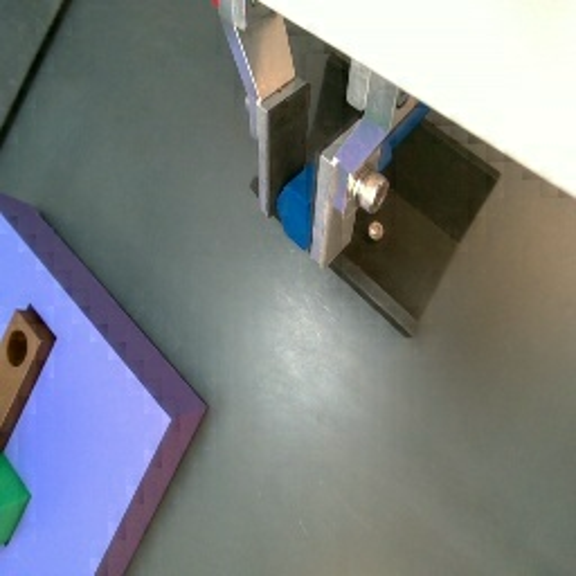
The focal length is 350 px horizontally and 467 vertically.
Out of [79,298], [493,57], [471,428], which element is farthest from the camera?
[79,298]

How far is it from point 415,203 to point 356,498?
15.5 cm

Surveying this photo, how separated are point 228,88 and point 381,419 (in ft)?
0.750

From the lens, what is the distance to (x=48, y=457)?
9.51 inches

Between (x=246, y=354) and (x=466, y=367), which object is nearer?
(x=466, y=367)

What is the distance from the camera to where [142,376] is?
234 millimetres

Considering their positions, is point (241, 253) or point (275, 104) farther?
point (241, 253)

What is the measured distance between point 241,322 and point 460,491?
0.171 meters

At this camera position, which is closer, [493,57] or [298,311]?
[493,57]

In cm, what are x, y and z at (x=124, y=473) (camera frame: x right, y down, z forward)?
(-10.1, 8.9, 22.5)

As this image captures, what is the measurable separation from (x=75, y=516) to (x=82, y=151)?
235 mm

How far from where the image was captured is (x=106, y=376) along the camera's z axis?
0.770 feet

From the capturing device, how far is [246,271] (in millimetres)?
274

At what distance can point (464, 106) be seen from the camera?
0.217 ft

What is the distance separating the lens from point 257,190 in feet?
0.743

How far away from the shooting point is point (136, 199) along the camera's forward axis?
1.004 ft

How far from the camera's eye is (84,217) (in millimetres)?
319

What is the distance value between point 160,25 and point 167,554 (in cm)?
33.7

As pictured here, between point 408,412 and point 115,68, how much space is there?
334mm

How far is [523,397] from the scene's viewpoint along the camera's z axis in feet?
0.717

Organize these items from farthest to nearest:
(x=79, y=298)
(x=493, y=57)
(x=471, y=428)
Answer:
1. (x=79, y=298)
2. (x=471, y=428)
3. (x=493, y=57)

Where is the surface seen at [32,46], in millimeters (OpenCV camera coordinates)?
(-240, -177, 338)

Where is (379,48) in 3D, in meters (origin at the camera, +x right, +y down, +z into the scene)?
(0.020, -0.038, 0.073)
